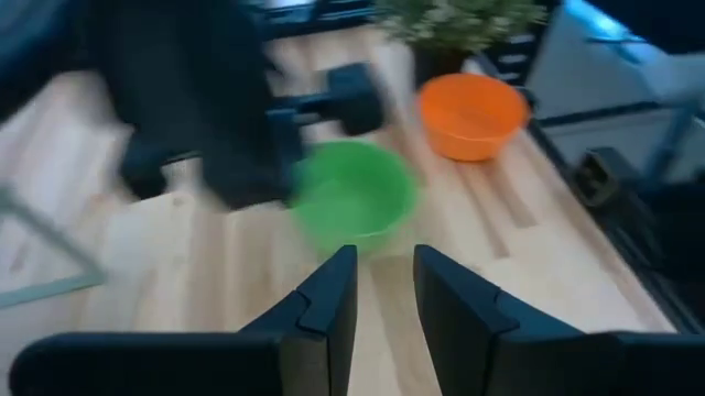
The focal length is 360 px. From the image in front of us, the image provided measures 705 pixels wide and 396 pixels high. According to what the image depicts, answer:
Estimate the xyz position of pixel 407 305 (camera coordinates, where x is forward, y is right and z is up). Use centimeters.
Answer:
(31.5, 4.6, -9.1)

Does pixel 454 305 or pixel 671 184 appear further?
pixel 671 184

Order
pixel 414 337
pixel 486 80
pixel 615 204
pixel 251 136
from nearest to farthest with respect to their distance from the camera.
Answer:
pixel 251 136, pixel 414 337, pixel 615 204, pixel 486 80

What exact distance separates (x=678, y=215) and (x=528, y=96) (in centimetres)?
22.8

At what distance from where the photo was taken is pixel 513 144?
1.406 ft

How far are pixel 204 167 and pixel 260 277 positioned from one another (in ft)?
0.61

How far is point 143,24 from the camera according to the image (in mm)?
112

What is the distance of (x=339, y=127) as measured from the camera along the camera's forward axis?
0.788 feet

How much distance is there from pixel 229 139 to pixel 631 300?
350 mm

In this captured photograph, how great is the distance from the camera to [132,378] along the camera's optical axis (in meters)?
0.04

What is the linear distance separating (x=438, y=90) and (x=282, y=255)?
0.27 meters

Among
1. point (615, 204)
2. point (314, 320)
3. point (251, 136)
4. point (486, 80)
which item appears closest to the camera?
point (314, 320)

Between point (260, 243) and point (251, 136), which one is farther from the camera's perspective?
point (260, 243)

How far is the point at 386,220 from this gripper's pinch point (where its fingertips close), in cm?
23.2

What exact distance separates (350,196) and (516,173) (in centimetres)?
19.2

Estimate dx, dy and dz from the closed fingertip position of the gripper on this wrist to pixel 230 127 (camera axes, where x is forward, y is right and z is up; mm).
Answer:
(54, -67, 53)

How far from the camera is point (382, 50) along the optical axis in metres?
0.57

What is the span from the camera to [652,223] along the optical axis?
31.7 centimetres

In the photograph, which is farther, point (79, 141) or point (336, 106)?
point (79, 141)

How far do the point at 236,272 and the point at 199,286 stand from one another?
0.115 ft

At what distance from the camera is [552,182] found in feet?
1.28

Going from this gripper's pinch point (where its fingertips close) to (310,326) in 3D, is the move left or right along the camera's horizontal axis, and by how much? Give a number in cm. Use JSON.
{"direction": "left", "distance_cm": 1.8}

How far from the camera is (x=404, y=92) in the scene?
0.50 m

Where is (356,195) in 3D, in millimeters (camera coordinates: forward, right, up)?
(362, 1, 7)

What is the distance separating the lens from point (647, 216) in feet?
1.04

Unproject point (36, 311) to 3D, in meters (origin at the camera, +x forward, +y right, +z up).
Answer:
(0.325, -0.293, -0.101)

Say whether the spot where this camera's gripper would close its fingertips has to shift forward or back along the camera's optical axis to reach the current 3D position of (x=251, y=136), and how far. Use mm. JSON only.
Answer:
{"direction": "forward", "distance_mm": 63}
